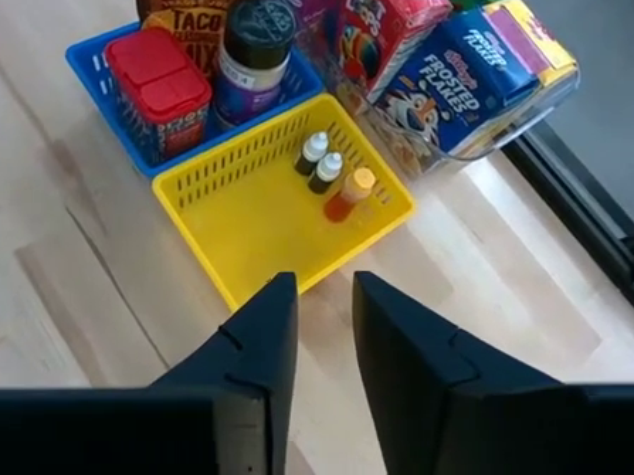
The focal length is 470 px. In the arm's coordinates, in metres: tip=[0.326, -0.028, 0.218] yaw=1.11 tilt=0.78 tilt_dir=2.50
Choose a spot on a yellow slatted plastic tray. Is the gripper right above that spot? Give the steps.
Yellow slatted plastic tray: at (264, 241)
Where the gripper would land: (250, 373)
Error right in the image: about 0.007 m
Error up in the image: about 0.095 m
Image right, in the arm's axes = (cos(yaw), sin(yaw)) = (cos(1.11), sin(1.11)) = (0.445, 0.896)
Image up, in the arm's axes = (-sin(yaw), cos(yaw)) = (-0.896, 0.445)
Move = error right * image right + error up * image up = 0.007 * (0.445, 0.896) + 0.095 * (-0.896, 0.445) = (-0.082, 0.049) m
New position = tip + move = (0.326, -0.028) + (-0.082, 0.049) = (0.244, 0.021) m
Length of the move = sqrt((-0.082)^2 + 0.049^2) = 0.096 m
Lined up (within 0.02 m)? 0.096 >= 0.02, so no
